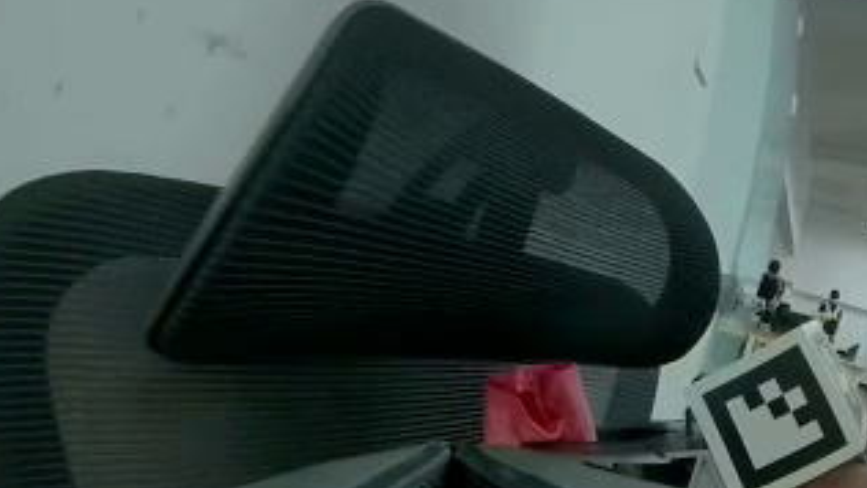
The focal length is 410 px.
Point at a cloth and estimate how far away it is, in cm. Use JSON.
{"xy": [530, 409], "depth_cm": 25.2}
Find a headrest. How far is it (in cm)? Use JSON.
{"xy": [445, 231], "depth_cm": 19.6}
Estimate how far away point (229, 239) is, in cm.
10.7
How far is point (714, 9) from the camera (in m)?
0.730
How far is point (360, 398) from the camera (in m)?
0.222
